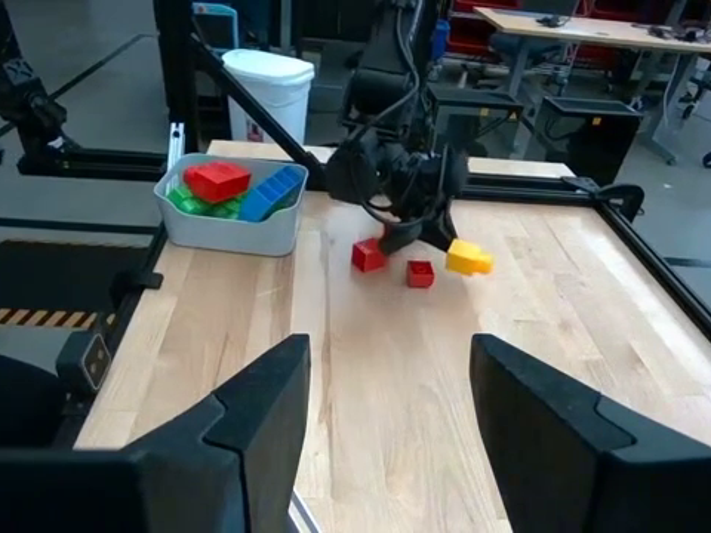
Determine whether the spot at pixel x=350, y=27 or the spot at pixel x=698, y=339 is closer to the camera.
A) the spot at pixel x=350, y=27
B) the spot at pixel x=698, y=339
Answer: B) the spot at pixel x=698, y=339
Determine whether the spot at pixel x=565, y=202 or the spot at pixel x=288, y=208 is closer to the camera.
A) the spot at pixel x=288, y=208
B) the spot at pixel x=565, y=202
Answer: A) the spot at pixel x=288, y=208
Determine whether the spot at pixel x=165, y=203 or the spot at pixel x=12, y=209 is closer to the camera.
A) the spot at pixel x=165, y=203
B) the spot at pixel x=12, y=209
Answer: A) the spot at pixel x=165, y=203
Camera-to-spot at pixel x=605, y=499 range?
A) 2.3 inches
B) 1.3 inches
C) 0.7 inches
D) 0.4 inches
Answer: A) 2.3 inches
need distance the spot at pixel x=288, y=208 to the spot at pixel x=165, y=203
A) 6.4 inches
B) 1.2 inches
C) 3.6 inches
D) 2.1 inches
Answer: A) 6.4 inches
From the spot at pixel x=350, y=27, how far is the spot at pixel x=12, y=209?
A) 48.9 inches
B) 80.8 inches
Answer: B) 80.8 inches
